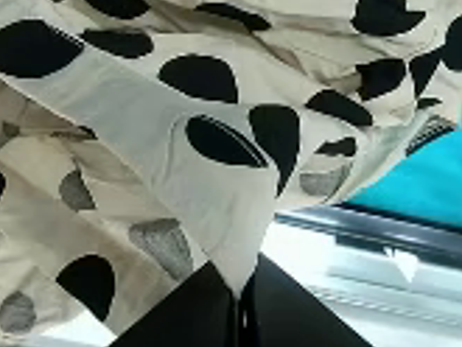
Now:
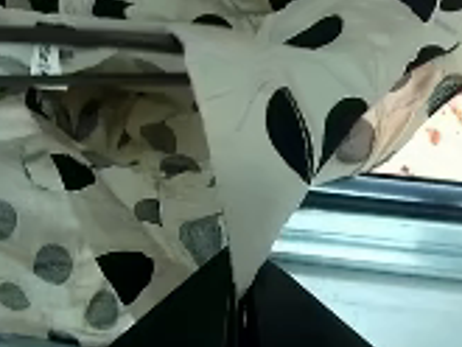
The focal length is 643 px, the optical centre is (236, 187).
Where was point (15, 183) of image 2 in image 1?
out of view
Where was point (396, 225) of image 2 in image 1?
[349, 256]
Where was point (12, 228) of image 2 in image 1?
out of view
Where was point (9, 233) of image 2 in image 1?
out of view
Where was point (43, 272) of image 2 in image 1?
out of view
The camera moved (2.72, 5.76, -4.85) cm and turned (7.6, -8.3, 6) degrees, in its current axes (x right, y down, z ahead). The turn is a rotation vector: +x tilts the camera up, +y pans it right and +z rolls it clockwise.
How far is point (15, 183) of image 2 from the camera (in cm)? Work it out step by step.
In image 1: out of view, so can't triangulate
Estimated depth ≈ 43.8 cm
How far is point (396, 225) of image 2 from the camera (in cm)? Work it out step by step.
In image 1: (349, 256)
Lens distortion: small
With the camera's turn undone = (349, 256) rotated by (-7.6, 8.3, -6) degrees = (464, 330)
Shift in y = 330 - 225 = 105 px
Pixels from centre = 330 - 187 = 143 px
Depth = (focal length · move down - pixels from centre · move ahead) / shift = (643 · 5.76 - 143 · (-4.85)) / 105 = (3703.68 - (-693.55)) / 105 = 4397.23 / 105 = 41.9 cm
